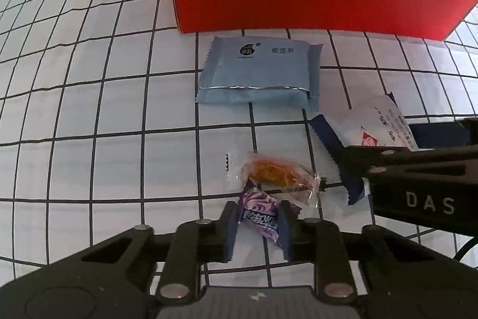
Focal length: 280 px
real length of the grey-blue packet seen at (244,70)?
3.2 inches
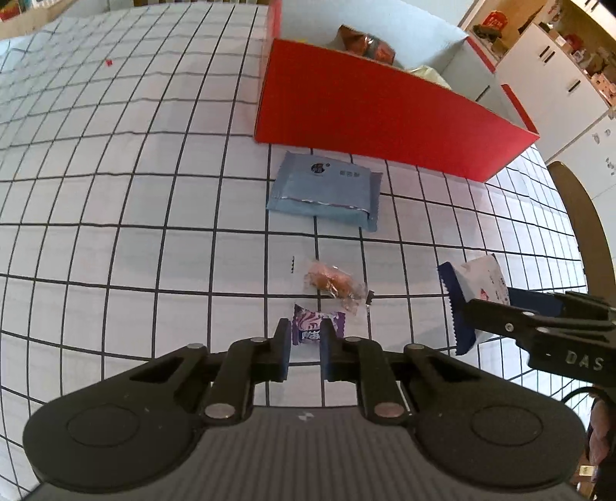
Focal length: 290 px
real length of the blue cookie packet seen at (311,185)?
3.2 inches
